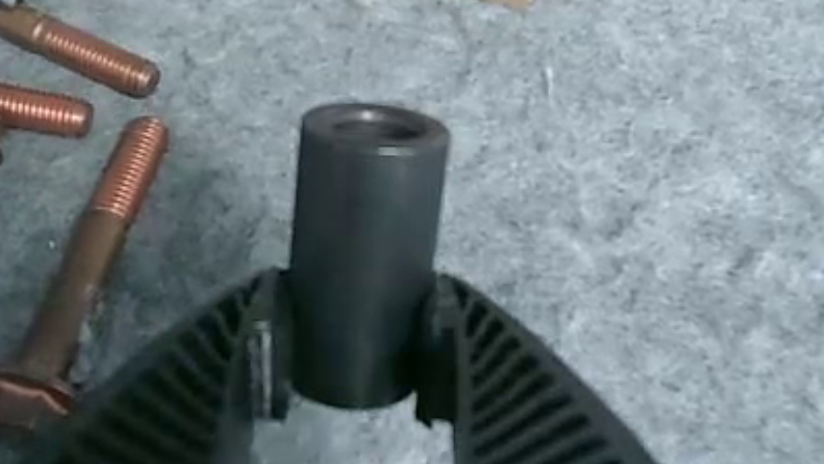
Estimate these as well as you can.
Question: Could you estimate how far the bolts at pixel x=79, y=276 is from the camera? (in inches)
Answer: 7

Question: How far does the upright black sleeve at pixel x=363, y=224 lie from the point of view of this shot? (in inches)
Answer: 5

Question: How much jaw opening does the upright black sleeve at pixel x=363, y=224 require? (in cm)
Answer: 2

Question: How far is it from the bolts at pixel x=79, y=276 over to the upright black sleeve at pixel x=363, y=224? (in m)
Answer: 0.09

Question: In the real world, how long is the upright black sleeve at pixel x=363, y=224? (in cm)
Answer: 4

